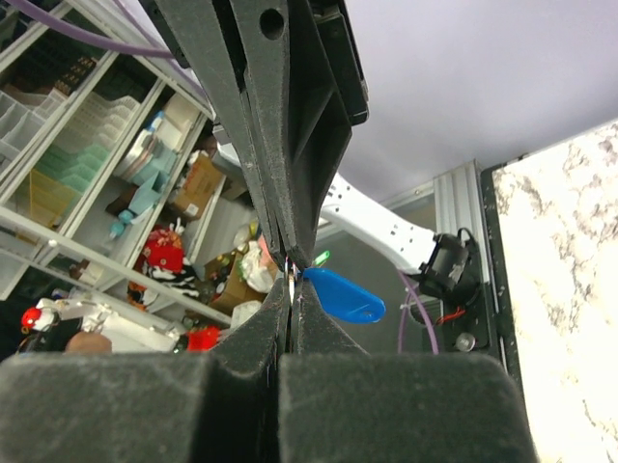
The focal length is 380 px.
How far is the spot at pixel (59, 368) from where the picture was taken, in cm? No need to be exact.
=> 3
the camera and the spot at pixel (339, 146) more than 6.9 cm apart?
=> Yep
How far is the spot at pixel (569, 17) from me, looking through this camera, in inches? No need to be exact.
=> 21
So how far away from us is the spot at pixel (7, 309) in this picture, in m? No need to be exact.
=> 2.08
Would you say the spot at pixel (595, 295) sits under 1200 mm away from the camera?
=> Yep
